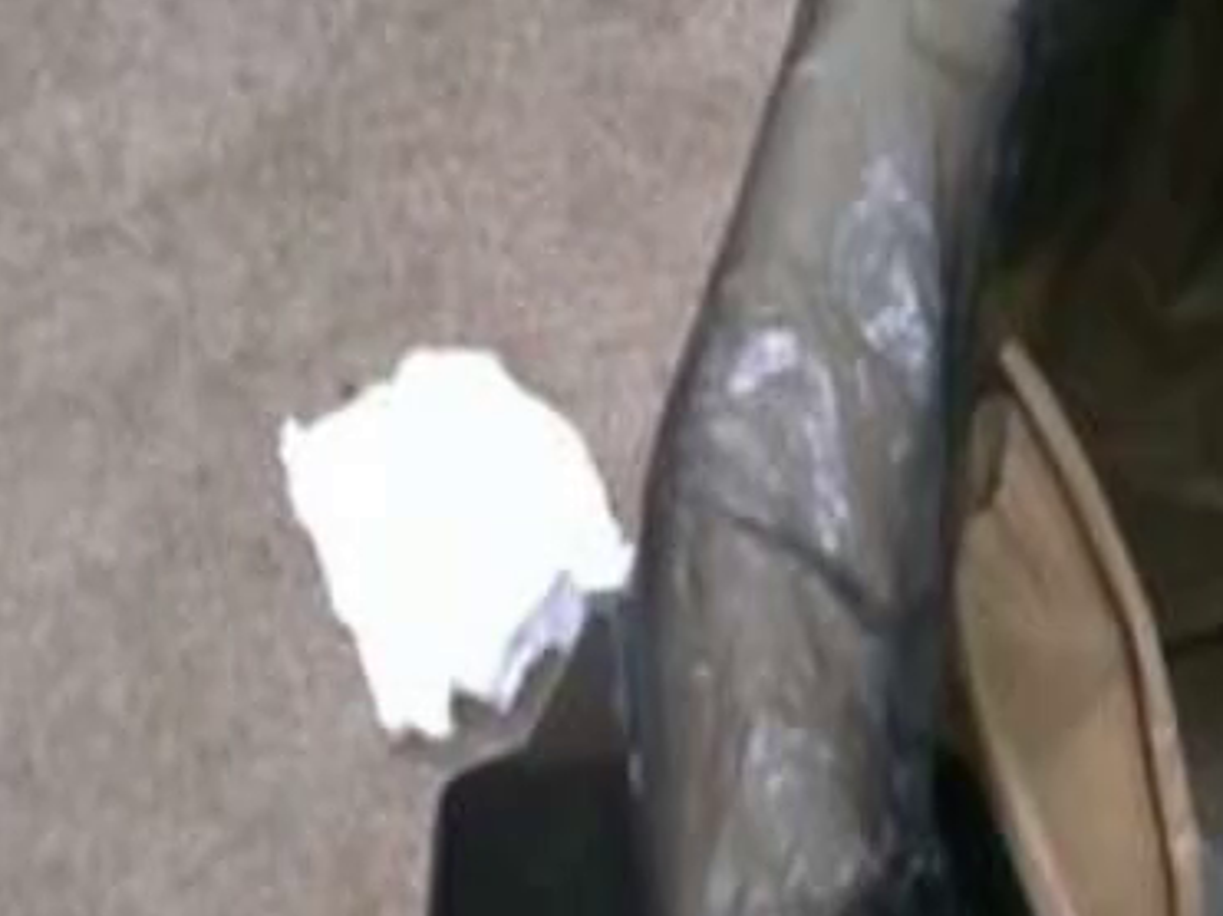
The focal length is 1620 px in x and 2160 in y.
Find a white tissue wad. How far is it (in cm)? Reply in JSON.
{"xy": [449, 495], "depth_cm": 51.9}
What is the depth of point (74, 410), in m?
0.555
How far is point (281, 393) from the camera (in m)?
0.561
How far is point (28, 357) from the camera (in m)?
0.562
